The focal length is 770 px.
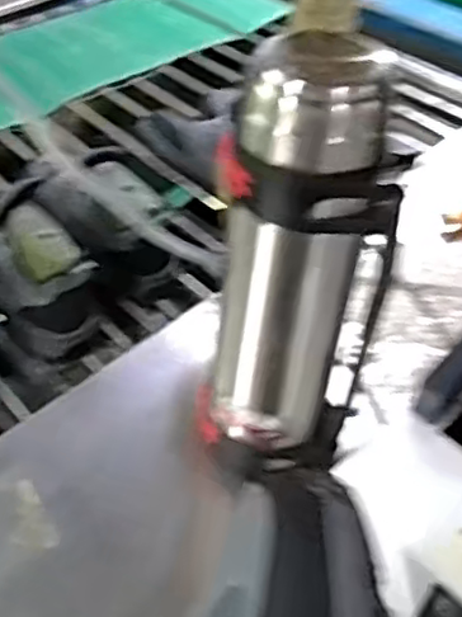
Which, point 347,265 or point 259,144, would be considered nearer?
point 259,144

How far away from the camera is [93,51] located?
1320 mm

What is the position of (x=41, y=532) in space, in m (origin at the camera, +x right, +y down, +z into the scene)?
(-0.163, 0.187, 0.680)

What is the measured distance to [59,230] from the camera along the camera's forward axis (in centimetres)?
79.2

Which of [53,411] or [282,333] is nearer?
[282,333]

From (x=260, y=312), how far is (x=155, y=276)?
0.287 meters

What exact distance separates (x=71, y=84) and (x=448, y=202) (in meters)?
0.630

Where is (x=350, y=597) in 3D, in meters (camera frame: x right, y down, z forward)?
(0.049, 0.122, 0.370)

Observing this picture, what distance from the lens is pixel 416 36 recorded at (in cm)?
147.5

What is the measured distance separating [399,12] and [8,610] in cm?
130.7

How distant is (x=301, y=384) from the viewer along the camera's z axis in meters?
0.675

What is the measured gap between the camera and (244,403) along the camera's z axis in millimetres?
704

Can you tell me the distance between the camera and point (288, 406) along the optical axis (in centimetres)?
69.1

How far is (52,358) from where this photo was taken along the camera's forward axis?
847 millimetres

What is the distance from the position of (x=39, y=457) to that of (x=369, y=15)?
1.163 meters

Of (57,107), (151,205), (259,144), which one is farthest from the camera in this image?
(57,107)

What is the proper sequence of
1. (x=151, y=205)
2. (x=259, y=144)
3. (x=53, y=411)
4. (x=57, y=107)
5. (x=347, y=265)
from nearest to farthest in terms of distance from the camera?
(x=259, y=144) → (x=347, y=265) → (x=53, y=411) → (x=151, y=205) → (x=57, y=107)

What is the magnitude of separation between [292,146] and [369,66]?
0.072 meters

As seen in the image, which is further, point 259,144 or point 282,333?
point 282,333

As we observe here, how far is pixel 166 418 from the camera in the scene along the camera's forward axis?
0.784m

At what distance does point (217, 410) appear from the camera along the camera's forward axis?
0.732 metres

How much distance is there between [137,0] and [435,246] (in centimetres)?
85.2

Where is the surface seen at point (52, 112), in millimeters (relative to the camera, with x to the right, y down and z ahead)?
(-288, -316, 1192)
